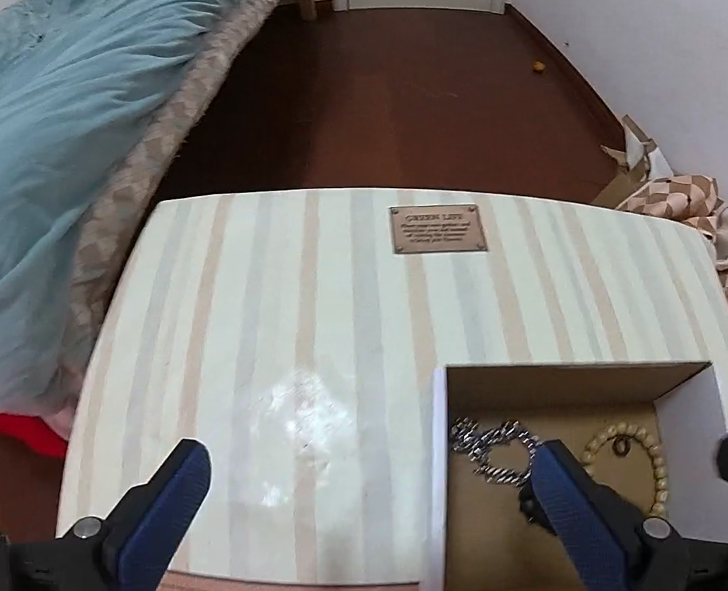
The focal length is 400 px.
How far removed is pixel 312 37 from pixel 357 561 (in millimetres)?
1984

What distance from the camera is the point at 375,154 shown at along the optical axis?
1.077 m

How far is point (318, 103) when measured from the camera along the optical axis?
4.074ft

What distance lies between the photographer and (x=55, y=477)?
0.621m

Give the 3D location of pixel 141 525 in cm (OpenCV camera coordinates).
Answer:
(-4.7, 4.7, 6.5)

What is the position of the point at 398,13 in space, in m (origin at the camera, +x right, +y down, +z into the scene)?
(0.175, -1.516, 1.767)

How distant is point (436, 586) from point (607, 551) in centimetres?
9.9

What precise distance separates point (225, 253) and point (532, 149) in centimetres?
106.4

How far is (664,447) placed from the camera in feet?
0.677

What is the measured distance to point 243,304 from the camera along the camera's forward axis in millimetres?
292

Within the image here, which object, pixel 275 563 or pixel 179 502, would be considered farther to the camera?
pixel 275 563

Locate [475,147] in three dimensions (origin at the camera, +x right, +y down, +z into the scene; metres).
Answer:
(0.320, -0.434, 1.086)

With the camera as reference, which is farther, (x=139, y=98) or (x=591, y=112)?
(x=591, y=112)

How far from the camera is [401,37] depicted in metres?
1.559

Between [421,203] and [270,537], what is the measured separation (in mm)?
279

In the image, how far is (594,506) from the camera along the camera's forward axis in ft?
0.228

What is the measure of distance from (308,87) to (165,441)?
54.01 inches

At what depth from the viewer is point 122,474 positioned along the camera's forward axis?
0.733 feet

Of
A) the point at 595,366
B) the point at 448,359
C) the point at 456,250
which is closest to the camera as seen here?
the point at 595,366

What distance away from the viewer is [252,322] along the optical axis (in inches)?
11.16

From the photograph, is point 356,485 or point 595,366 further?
point 356,485

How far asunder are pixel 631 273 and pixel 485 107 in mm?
1112

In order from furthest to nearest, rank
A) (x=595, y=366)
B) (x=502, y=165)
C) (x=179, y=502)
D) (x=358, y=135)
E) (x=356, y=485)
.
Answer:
(x=358, y=135), (x=502, y=165), (x=356, y=485), (x=595, y=366), (x=179, y=502)
